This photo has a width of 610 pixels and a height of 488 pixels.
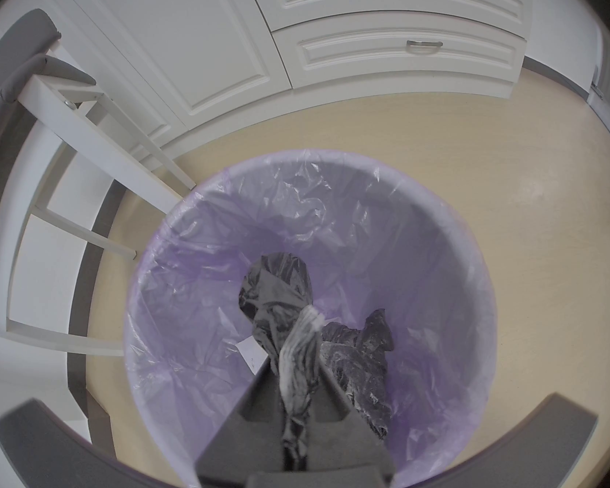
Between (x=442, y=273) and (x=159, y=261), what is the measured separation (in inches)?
7.66

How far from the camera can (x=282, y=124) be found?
0.554 meters

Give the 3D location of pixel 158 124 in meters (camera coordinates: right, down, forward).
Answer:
(-0.531, -0.450, 0.509)

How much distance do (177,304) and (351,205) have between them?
0.536 ft

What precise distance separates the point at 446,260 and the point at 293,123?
612mm

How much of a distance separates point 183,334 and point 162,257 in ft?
0.234

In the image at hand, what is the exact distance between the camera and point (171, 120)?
0.511 meters

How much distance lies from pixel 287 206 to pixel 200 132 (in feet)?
2.330

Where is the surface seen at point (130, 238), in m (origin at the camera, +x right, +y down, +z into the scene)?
(-0.682, -0.029, 0.566)

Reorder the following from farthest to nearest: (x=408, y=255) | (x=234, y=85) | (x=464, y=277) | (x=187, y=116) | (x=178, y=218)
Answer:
(x=187, y=116), (x=234, y=85), (x=178, y=218), (x=408, y=255), (x=464, y=277)

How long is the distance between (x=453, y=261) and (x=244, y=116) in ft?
2.376

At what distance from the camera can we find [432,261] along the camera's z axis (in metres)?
0.090

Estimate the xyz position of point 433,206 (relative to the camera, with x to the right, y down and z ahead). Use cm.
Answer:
(6.4, -1.9, 8.4)

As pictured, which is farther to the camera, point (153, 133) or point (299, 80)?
point (153, 133)

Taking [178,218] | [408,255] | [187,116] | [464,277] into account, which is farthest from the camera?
[187,116]

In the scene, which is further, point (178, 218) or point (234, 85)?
point (234, 85)

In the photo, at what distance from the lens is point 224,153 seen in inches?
22.59

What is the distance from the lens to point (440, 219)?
0.081 metres

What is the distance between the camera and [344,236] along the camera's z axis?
144 mm

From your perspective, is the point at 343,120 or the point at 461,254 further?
the point at 343,120

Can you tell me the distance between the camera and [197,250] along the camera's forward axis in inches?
5.92

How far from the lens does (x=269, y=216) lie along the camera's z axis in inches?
5.97

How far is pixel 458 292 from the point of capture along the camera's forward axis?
7.3 cm
